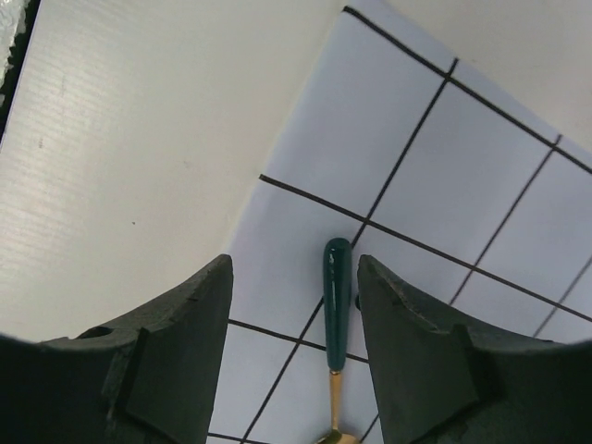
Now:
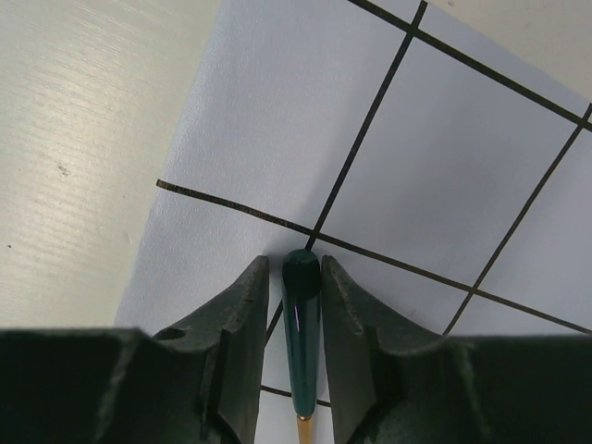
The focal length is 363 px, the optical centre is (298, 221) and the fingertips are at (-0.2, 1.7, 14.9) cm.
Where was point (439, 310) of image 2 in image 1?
[447, 281]
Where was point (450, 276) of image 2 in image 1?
[458, 256]
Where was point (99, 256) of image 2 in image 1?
[203, 233]
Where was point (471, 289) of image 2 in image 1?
[472, 267]
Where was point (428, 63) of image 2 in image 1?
[457, 101]
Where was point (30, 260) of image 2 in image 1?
[148, 235]
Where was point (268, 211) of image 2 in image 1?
[335, 202]
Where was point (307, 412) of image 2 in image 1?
[338, 367]
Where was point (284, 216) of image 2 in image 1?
[346, 207]
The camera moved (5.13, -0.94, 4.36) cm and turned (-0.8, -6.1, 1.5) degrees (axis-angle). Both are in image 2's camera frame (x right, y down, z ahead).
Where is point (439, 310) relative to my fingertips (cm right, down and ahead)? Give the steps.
Match in image 1: (447, 281)
Lens distortion: small
With the camera's turn undone = (447, 281) rotated by (0.8, 6.1, -1.5) degrees = (496, 274)
Disparity in x = 496 - 439 = 57 px
Pixels from centre = 496 - 298 = 198 px
Depth = (focal length · move right - pixels from centre · move ahead) / disparity = (363 · 5.13 - 198 · 4.36) / 57 = (1862.19 - 863.28) / 57 = 998.91 / 57 = 17.5 cm
Right of the camera = (x - centre x) · depth / focal length = (439 - 298) · 17.5 / 363 = 6.8 cm
Down from the camera = (y - centre y) · depth / focal length = (310 - 221) · 17.5 / 363 = 4.3 cm
From the fingertips = (right, down, depth) - fingertips = (6.8, 4.3, 17.5) - (-0.2, 1.7, 14.9) = (7.0, 2.6, 2.6) cm
Between the fingers? no
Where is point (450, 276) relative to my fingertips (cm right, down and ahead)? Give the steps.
Match in image 1: (458, 256)
Lens distortion: small
With the camera's turn undone = (458, 256) rotated by (0.8, 6.1, -1.5) degrees = (507, 248)
Disparity in x = 507 - 450 = 57 px
Pixels from centre = 507 - 298 = 209 px
Depth = (focal length · move right - pixels from centre · move ahead) / disparity = (363 · 5.13 - 209 · 4.36) / 57 = (1862.19 - 911.24) / 57 = 950.95 / 57 = 16.7 cm
Right of the camera = (x - centre x) · depth / focal length = (450 - 298) · 16.7 / 363 = 7.0 cm
Down from the camera = (y - centre y) · depth / focal length = (276 - 221) · 16.7 / 363 = 2.5 cm
From the fingertips = (right, down, depth) - fingertips = (7.0, 2.5, 16.7) - (-0.2, 1.7, 14.9) = (7.2, 0.8, 1.8) cm
Between the fingers? no
